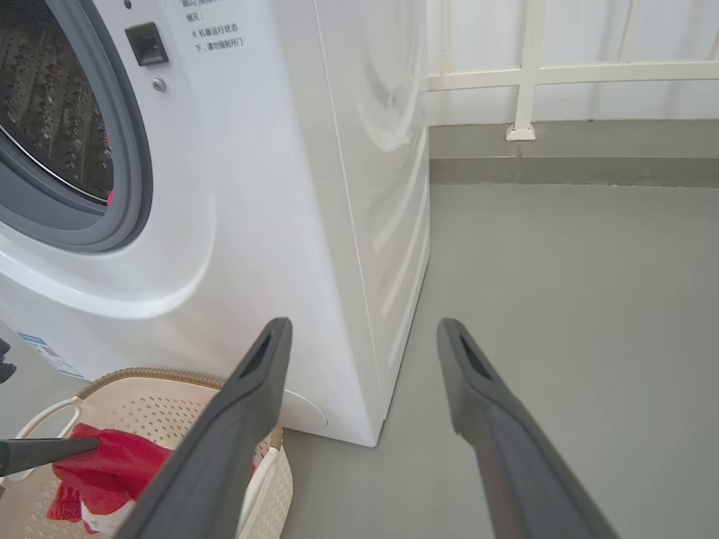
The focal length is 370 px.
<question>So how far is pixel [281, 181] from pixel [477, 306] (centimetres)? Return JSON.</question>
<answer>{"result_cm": 46.2}</answer>
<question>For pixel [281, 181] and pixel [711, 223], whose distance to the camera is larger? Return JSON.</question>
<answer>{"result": "pixel [711, 223]"}</answer>
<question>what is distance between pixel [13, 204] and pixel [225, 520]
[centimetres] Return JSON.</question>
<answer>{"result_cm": 46.8}</answer>
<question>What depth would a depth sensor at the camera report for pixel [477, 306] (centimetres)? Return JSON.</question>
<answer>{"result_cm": 59.6}</answer>
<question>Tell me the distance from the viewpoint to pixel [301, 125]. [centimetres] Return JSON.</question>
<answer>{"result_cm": 19.4}</answer>
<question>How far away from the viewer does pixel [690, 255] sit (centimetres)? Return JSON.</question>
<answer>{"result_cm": 61.1}</answer>
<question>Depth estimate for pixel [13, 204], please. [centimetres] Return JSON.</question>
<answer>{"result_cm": 36.2}</answer>
